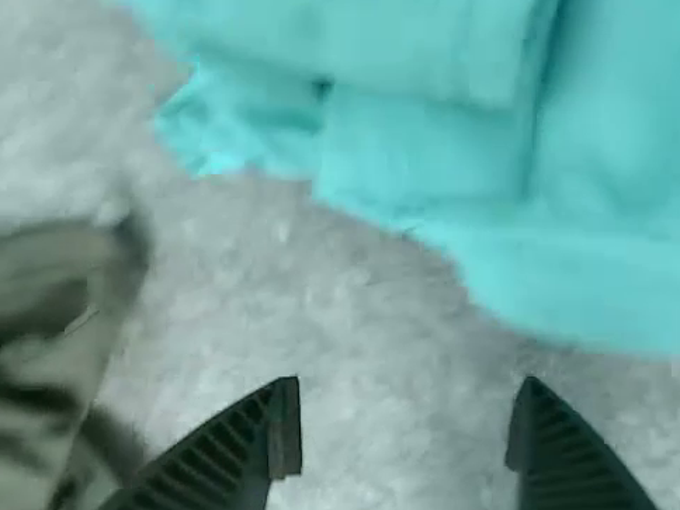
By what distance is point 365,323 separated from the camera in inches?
8.31

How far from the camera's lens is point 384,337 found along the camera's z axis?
0.213m

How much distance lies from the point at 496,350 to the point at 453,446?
0.132 feet

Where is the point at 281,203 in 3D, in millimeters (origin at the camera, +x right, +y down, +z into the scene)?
(-18, -16, 198)

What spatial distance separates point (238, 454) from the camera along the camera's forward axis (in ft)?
0.351

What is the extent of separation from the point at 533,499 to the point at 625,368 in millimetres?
143

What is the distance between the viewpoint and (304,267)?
20.5 centimetres

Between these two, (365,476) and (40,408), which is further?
(365,476)

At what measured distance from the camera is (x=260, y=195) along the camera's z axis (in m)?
0.197

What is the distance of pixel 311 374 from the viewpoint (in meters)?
0.217

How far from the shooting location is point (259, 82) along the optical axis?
0.167 metres

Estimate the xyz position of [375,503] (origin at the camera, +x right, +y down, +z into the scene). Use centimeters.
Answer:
(1.3, 9.3, 23.4)

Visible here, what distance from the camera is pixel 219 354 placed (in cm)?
21.4

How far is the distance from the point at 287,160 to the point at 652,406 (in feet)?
0.501

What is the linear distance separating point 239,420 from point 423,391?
0.116 meters

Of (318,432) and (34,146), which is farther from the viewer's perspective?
(318,432)

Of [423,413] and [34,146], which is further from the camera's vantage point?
[423,413]
